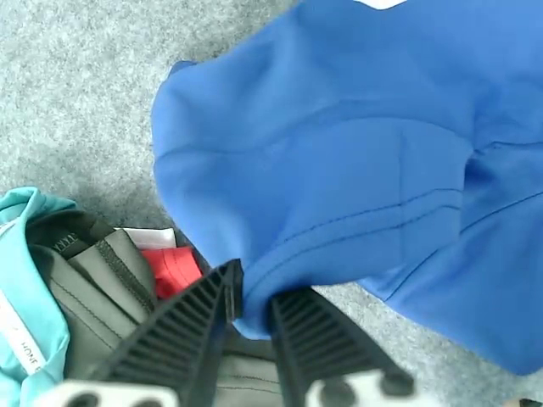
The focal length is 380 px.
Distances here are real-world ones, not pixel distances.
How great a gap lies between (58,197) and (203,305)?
0.189m

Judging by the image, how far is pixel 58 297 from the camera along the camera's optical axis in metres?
0.206

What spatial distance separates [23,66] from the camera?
10.06 inches

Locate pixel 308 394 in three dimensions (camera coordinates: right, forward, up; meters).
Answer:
(0.007, 0.074, -0.037)

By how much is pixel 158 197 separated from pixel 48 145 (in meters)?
0.085

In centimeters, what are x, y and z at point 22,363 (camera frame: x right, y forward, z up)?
(-12.5, 19.4, -8.1)

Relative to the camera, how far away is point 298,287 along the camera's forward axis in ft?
0.373

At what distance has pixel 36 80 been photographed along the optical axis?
0.840 feet

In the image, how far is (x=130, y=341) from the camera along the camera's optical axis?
89mm

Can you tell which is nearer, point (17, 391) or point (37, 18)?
point (17, 391)

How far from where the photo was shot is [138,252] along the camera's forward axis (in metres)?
0.219

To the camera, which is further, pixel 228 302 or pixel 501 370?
pixel 501 370

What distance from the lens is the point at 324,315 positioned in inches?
3.94

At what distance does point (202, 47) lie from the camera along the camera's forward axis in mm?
233

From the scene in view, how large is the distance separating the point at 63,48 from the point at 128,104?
2.23 inches

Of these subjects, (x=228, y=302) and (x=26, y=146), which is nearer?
(x=228, y=302)

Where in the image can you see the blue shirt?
(356, 144)

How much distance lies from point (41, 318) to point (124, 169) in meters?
0.102
